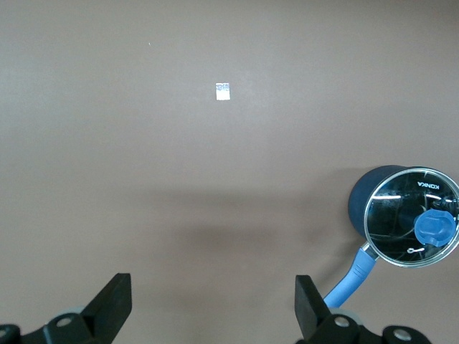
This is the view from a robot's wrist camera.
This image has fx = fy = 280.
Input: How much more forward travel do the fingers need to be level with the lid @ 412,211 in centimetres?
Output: 30.1 cm
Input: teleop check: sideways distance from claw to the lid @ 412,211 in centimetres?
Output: 31.4 cm right
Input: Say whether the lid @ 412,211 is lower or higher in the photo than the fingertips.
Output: higher
